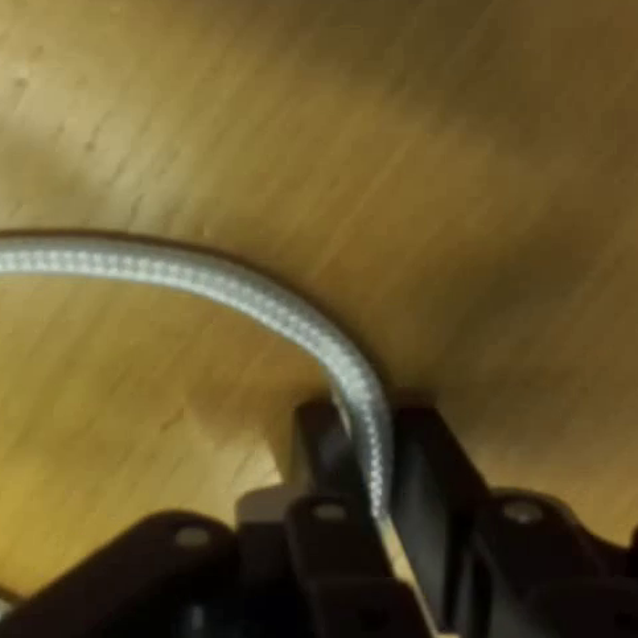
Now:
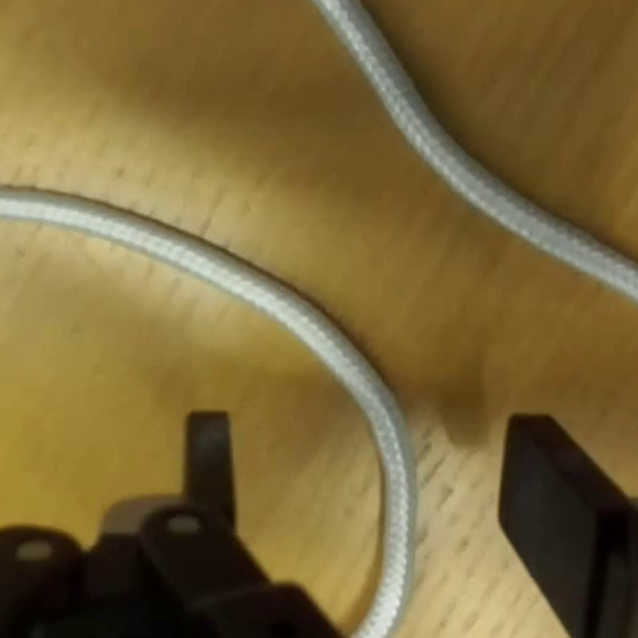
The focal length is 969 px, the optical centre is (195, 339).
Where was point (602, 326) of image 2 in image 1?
out of view
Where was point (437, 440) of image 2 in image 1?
out of view
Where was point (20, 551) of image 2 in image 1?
on the gripper
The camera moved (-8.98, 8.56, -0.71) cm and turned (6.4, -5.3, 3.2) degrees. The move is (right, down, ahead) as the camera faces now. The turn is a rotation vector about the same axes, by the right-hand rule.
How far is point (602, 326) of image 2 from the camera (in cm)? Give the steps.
Same point in image 1: out of view, so can't triangulate
Estimated depth ≈ 18.7 cm
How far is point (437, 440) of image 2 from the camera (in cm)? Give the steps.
Same point in image 1: out of view, so can't triangulate
Estimated depth ≈ 19.4 cm
